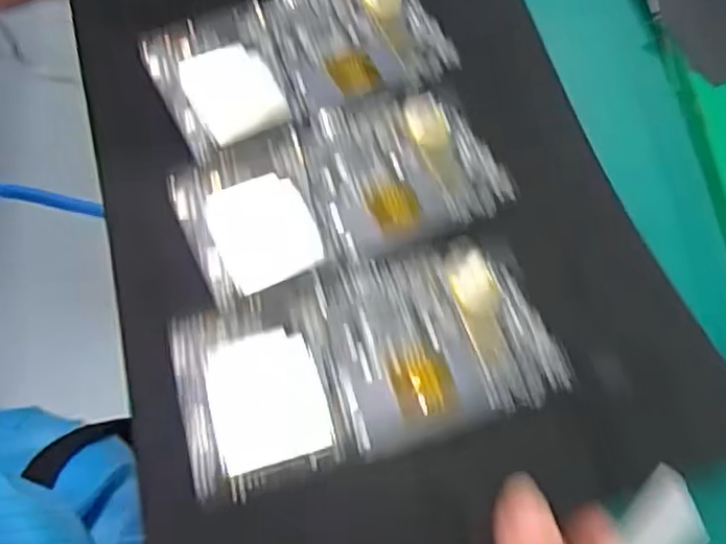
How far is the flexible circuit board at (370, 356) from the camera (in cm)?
30.7
